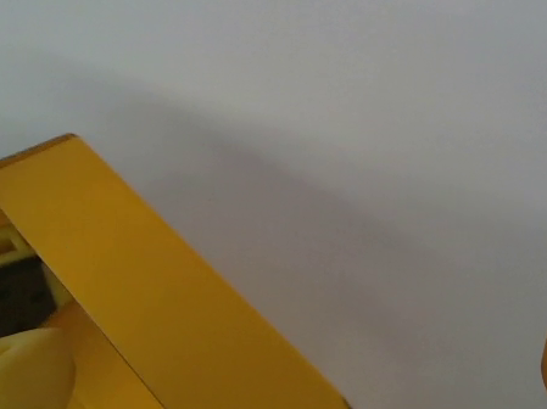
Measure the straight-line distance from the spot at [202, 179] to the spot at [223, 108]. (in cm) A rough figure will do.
~5 centimetres.
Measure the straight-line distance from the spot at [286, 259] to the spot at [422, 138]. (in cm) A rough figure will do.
~11 centimetres.
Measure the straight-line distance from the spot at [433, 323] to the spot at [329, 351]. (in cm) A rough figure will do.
~6 centimetres.
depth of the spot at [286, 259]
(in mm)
~269 millimetres.
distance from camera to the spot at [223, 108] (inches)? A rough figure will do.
~12 inches.
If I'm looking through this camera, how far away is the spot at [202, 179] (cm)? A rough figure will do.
~29 centimetres.
